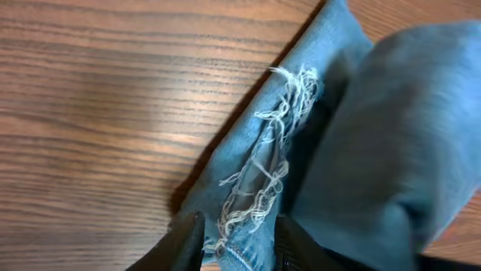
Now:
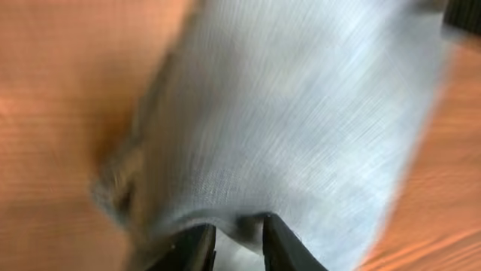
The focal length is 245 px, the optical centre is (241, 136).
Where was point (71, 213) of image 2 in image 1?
[70, 245]
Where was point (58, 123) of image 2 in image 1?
[84, 159]
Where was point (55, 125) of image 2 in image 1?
[81, 161]
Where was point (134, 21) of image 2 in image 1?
[172, 84]
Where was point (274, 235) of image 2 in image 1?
on the gripper
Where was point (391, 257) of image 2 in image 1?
out of view
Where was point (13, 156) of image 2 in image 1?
[33, 184]
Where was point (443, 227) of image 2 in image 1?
out of view
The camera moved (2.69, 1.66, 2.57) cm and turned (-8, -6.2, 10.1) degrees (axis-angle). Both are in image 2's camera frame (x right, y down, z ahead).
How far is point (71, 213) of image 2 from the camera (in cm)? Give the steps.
In image 1: (70, 245)
Lens distortion: small
Without the rotation = (70, 245) rotated by (8, 6.2, -10.1) degrees = (131, 224)
Parallax in x = 131 − 71 = 60 px
Pixels from centre = 131 − 241 = -110 px
Depth = (focal length × move right − pixels from centre × move ahead) ÷ parallax = (245 × 2.69 − (-110) × 2.57) ÷ 60 = (659.05 − (-282.7)) ÷ 60 = 941.75 ÷ 60 = 15.7 cm
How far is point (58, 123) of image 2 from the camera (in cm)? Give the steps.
In image 1: (84, 159)
Lens distortion: small
Without the rotation = (84, 159) rotated by (8, 6.2, -10.1) degrees = (123, 148)
Parallax in x = 123 − 58 = 65 px
Pixels from centre = 123 − 241 = -118 px
Depth = (focal length × move right − pixels from centre × move ahead) ÷ parallax = (245 × 2.69 − (-118) × 2.57) ÷ 65 = (659.05 − (-303.26)) ÷ 65 = 962.31 ÷ 65 = 14.8 cm
